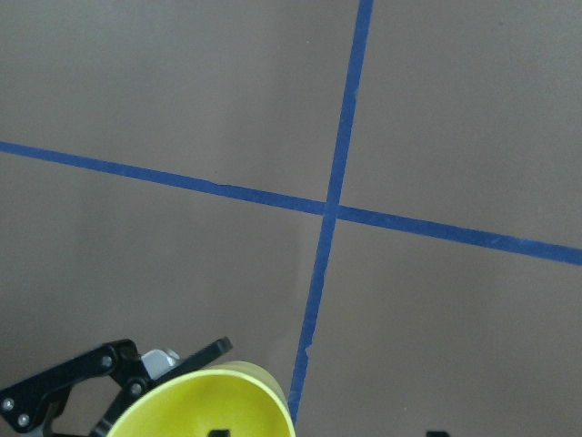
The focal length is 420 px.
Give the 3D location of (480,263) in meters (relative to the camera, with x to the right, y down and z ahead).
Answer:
(0.122, 0.030, 0.270)

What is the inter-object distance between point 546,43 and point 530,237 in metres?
0.121

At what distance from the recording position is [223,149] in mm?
332

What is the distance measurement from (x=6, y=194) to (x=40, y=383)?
0.928ft

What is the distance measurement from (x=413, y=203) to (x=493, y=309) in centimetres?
8.4

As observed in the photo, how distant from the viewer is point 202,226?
0.336 metres

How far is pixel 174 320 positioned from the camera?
344 mm

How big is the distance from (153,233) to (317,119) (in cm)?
16.6

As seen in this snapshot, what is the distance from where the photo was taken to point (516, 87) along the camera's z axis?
0.265 metres

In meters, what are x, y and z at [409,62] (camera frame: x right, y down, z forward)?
(0.081, -0.106, 0.287)

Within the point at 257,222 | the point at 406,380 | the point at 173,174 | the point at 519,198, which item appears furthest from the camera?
the point at 173,174

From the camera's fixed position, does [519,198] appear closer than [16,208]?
Yes

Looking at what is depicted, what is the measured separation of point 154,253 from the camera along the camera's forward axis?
0.351 metres

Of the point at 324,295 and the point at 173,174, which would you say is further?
the point at 173,174

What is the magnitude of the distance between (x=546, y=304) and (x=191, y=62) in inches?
12.25

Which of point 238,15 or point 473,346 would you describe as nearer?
point 473,346

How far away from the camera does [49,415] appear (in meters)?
0.197

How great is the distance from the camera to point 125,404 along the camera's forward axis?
0.188 meters

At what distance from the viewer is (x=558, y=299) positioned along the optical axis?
10.06 inches

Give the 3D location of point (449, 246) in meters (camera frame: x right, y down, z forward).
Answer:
(0.104, 0.019, 0.276)

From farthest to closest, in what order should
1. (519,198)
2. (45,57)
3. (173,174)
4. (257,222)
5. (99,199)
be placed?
1. (45,57)
2. (99,199)
3. (173,174)
4. (257,222)
5. (519,198)

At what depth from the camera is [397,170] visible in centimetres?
28.8

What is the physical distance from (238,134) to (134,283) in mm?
155
